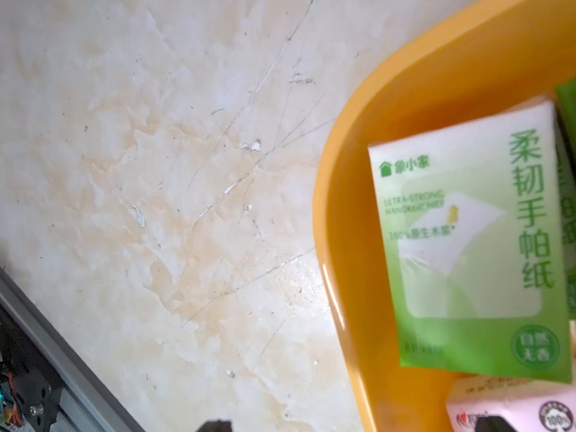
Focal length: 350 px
what is distance between the green packet at x=474, y=258 and the surface at x=425, y=330
[m] Digits only.
0.028
I need to know which of the surface at x=164, y=81 and the surface at x=425, y=330 is farther from the camera.
surface at x=164, y=81
distance camera the green packet at x=474, y=258
[m] Digits only.
0.097
Can you tell me which is farther away, the surface at x=128, y=221 or the surface at x=325, y=26?
surface at x=128, y=221
From the surface at x=533, y=422, how far is the surface at x=266, y=257 in m? Digits only.
0.154
What distance is the surface at x=533, y=422 from the camera at in m? Digits only.
0.112
what is distance of the surface at x=203, y=358 to the camera
[m] Digits only.
0.257
Compute the norm of the vector from the surface at x=203, y=358 to the surface at x=164, y=81. [m] Digits only.
0.177
